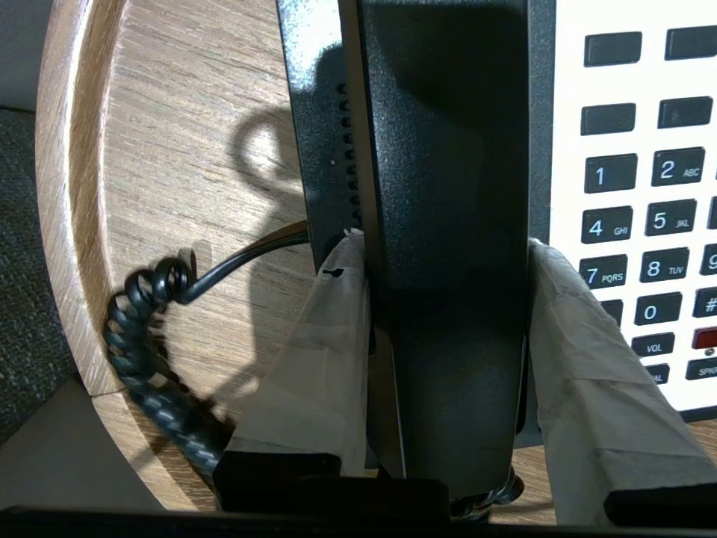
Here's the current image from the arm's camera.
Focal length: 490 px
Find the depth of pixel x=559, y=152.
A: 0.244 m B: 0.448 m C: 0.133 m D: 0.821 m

C

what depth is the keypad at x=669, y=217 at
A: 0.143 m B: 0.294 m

A

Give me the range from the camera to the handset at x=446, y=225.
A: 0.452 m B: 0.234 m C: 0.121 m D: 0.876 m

C

